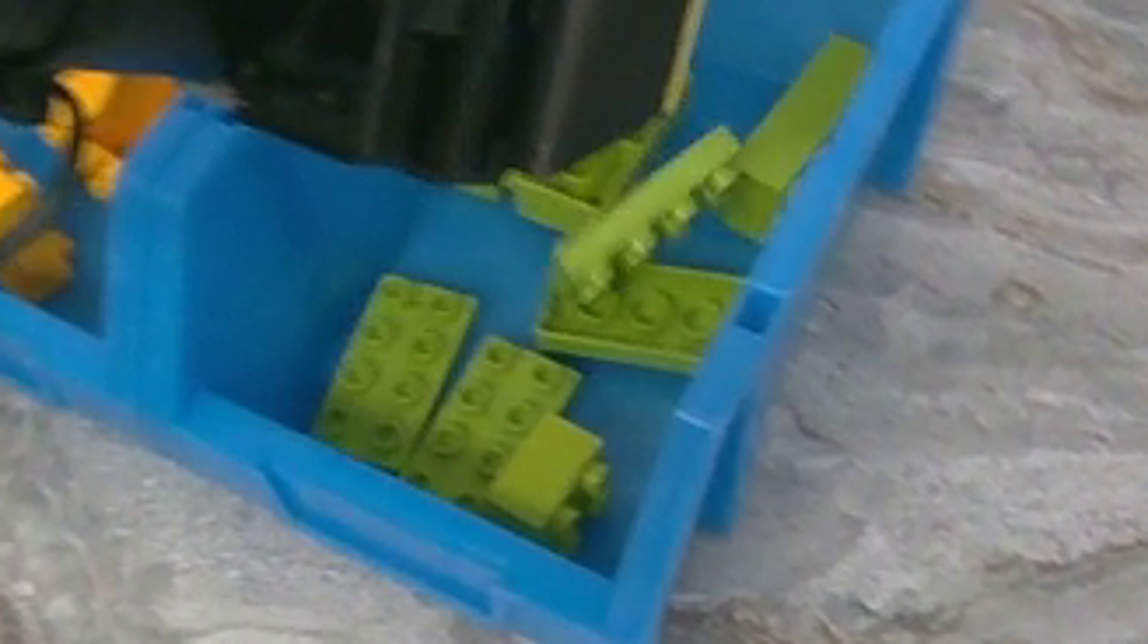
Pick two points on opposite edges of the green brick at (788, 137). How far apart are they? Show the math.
Real size ≈ 7.0 cm
Opposite edges: (735, 225), (848, 40)
Size in pixels = √((848 - 735)² + (225 - 40)²) = 217 px
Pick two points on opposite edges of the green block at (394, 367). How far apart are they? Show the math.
Real size ≈ 3.2 cm
Opposite edges: (347, 347), (440, 388)
Size in pixels = √((440 - 347)² + (388 - 347)²) = 102 px
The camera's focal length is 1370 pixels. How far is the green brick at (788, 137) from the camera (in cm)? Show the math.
Depth = focal length × real size / size in pixels = 1370 × 7.0 / 217 = 44.2 cm
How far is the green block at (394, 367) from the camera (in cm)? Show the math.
Depth = focal length × real size / size in pixels = 1370 × 3.2 / 102 = 43.0 cm
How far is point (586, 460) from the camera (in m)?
0.374
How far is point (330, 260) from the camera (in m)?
0.408
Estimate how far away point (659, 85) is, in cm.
26.0
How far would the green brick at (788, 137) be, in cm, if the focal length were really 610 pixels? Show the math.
Depth = focal length × real size / size in pixels = 610 × 7.0 / 217 = 19.7 cm
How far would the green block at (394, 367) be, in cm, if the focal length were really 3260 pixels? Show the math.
Depth = focal length × real size / size in pixels = 3260 × 3.2 / 102 = 102.3 cm
